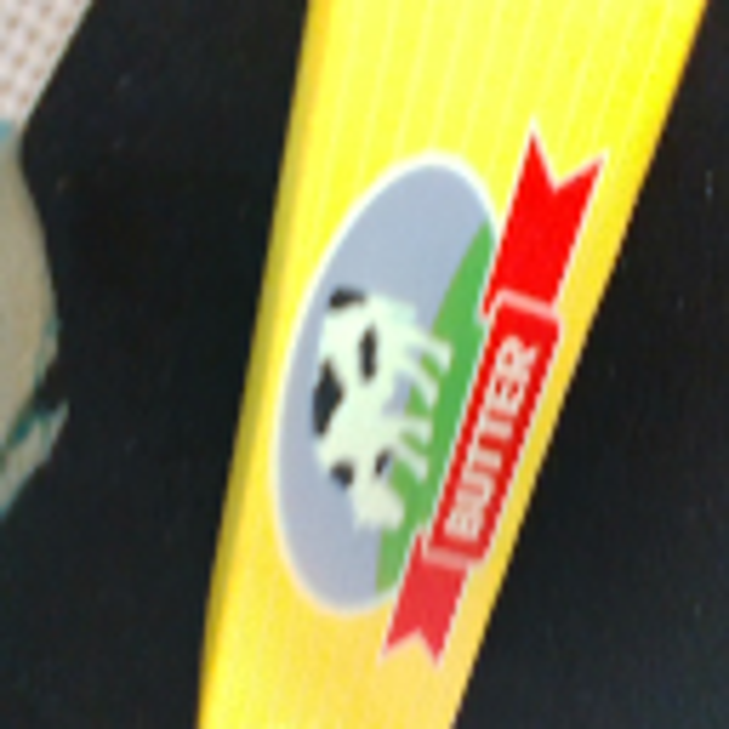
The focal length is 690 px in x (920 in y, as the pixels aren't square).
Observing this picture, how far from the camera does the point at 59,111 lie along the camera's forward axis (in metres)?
0.078

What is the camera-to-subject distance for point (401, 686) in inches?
3.50

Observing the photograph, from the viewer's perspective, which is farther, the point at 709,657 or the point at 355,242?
the point at 709,657

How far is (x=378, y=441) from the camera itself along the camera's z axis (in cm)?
7.6

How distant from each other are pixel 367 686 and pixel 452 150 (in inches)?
2.04

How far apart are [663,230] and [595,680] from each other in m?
0.057

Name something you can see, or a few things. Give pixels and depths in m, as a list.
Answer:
- box [469, 373]: 0.073 m

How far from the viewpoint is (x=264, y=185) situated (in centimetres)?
8.0

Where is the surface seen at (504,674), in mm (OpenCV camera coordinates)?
(22, 36, 110)

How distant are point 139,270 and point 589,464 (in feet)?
0.200

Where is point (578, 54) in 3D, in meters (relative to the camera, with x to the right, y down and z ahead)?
(0.019, -0.021, 0.061)

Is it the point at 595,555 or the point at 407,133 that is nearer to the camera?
the point at 407,133

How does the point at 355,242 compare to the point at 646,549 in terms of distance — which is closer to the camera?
the point at 355,242

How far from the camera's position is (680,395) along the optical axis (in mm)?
88

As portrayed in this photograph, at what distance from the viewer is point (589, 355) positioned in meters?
0.087

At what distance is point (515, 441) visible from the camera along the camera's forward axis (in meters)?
0.078

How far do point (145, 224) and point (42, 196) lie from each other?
12 millimetres

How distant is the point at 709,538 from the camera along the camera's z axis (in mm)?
97
